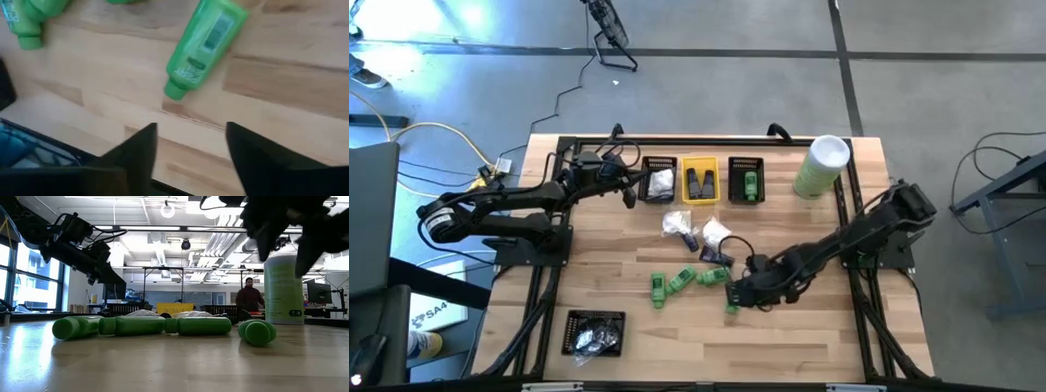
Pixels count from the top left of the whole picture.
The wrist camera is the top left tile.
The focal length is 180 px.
(1) Please find the distance between the green bottle at <204, 46> and the gripper's fingertips. Answer in cm. Format: JSON
Solution: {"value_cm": 6.7}
